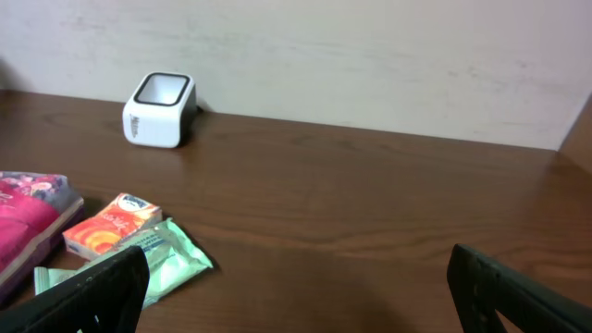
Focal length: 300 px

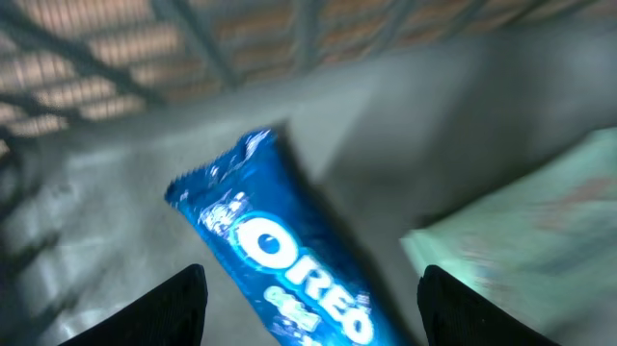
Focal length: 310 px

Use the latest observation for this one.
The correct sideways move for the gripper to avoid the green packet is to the left.
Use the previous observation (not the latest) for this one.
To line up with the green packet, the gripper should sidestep left.
